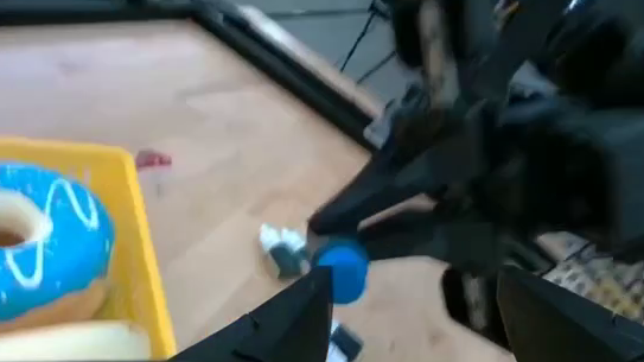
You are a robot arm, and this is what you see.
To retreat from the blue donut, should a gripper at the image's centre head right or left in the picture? Right.
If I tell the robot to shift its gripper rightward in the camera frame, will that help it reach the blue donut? No.
